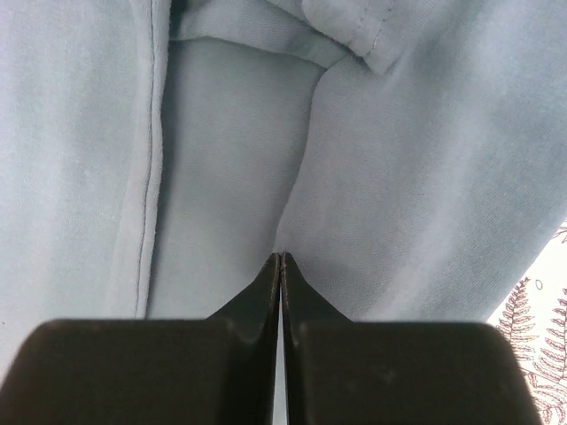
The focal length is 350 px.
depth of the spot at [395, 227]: 13.4 cm.
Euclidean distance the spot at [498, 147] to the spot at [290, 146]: 7.3 cm.
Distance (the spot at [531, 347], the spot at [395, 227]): 8.7 cm.
